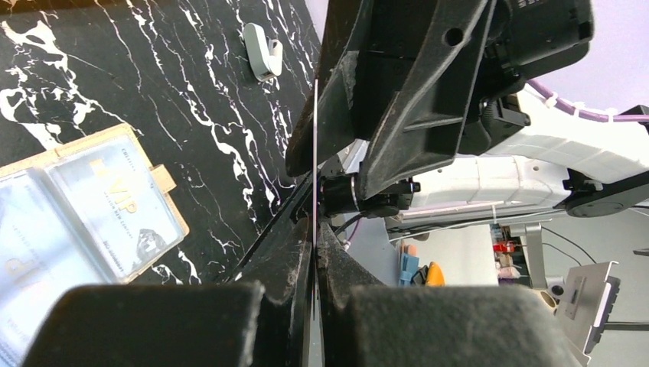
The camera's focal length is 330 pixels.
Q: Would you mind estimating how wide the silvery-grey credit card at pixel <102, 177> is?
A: 5.6 cm.
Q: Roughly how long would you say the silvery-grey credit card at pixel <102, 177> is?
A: 9.2 cm.
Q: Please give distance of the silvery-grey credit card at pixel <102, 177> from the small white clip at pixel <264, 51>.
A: 26.1 cm.
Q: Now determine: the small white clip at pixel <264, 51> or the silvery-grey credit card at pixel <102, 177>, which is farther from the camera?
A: The small white clip.
